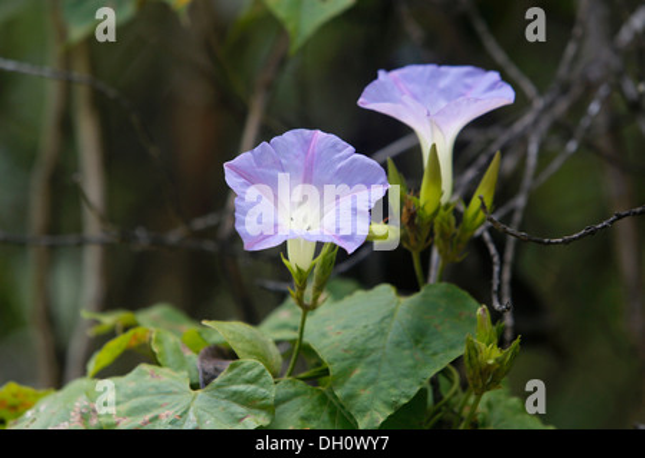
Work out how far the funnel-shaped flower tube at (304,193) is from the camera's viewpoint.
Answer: Roughly 15 inches from the viewpoint.
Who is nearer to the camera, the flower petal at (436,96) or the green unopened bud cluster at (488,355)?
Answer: Going with the green unopened bud cluster.
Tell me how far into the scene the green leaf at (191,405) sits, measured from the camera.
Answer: It's roughly 14 inches from the lens.
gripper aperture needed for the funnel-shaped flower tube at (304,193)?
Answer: Best guess: 2 inches.
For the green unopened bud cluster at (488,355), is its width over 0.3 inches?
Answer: Yes.
